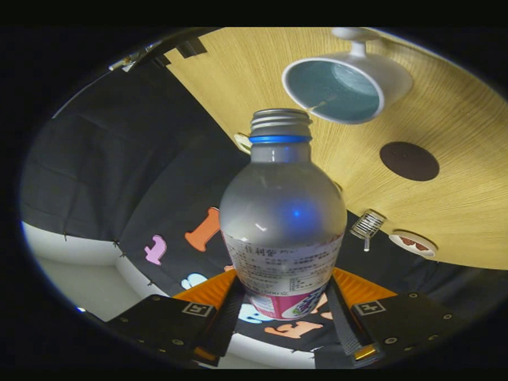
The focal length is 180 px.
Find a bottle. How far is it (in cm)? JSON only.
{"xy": [282, 207], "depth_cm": 7.3}
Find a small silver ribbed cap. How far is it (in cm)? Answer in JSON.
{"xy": [275, 122], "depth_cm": 7.3}
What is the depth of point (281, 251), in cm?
7.5
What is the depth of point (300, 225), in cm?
7.3
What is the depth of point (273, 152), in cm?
7.8
